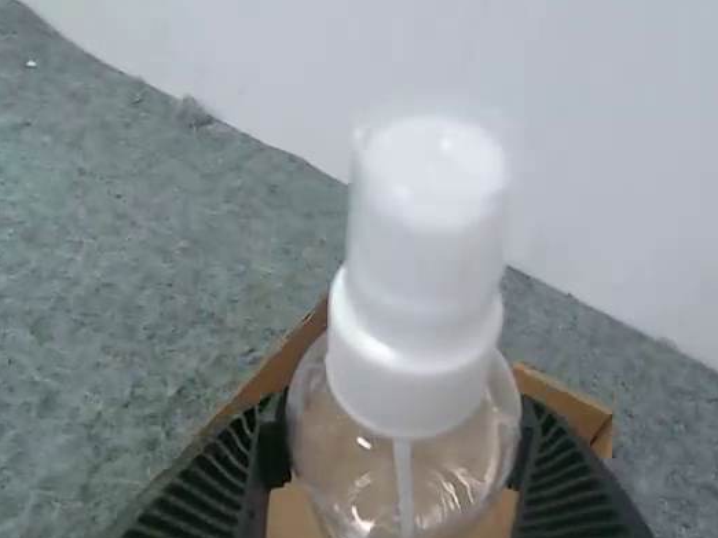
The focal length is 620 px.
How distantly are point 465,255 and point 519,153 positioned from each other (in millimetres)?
375

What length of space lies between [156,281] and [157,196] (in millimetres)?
93

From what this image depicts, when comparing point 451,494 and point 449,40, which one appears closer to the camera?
point 451,494

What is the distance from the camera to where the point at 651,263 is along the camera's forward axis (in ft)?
1.355

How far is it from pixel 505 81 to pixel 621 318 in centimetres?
18.8

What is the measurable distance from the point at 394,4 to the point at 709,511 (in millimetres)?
365

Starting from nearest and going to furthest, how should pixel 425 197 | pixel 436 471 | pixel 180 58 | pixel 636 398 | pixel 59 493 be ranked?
pixel 425 197 < pixel 436 471 < pixel 59 493 < pixel 636 398 < pixel 180 58

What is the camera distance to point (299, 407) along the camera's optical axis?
0.382ft

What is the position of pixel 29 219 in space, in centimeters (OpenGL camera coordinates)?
(-21.8, 3.3, -42.3)

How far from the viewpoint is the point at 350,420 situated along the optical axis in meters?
0.105

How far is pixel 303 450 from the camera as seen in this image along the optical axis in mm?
115

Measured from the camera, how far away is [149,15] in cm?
54.6

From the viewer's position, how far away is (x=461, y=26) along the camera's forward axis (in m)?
0.404

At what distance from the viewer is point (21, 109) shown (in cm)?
51.9

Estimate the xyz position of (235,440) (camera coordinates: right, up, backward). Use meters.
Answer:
(-0.021, -0.029, -0.106)

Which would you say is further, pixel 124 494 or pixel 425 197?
pixel 124 494

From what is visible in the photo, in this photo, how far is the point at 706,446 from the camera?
1.206 ft

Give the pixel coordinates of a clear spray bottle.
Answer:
(383, 531)
